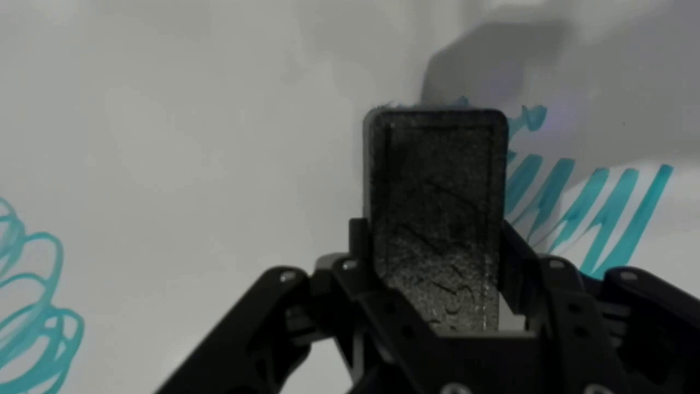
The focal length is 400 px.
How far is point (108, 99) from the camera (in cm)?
17.7
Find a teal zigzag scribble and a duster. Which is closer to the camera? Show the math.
Teal zigzag scribble: at (606, 213), depth: about 19.3 cm
Duster: at (437, 192), depth: about 14.0 cm
Comparison: 14.0 < 19.3
Closer to the camera: duster
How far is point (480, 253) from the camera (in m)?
0.143
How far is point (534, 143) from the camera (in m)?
0.191
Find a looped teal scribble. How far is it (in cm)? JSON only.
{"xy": [38, 312], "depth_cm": 18.3}
